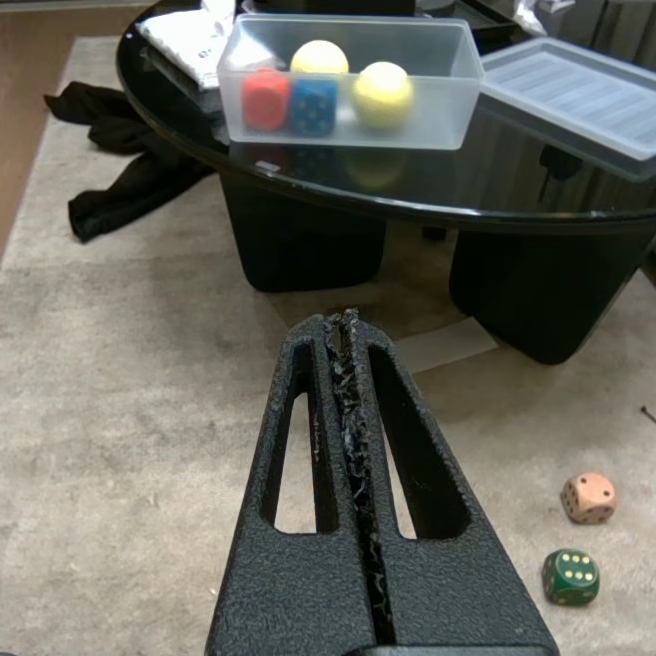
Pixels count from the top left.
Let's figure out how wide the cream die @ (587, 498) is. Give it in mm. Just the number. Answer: 64
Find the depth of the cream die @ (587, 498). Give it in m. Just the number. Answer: 0.794
